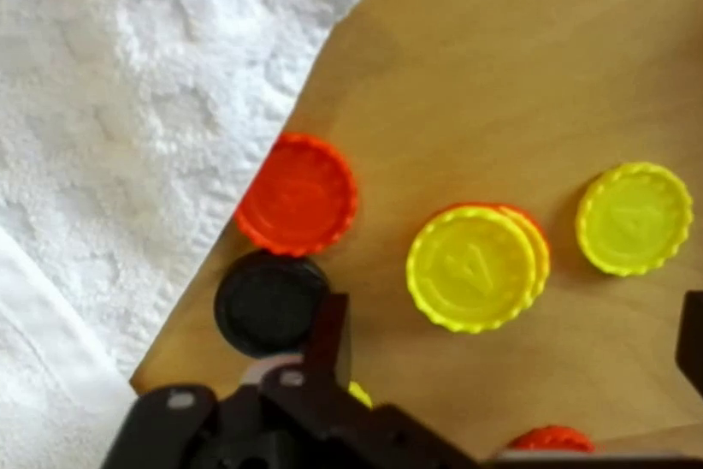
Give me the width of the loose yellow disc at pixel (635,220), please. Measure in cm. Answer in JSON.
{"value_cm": 3.3}
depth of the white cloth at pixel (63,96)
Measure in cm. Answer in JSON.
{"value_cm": 13.7}
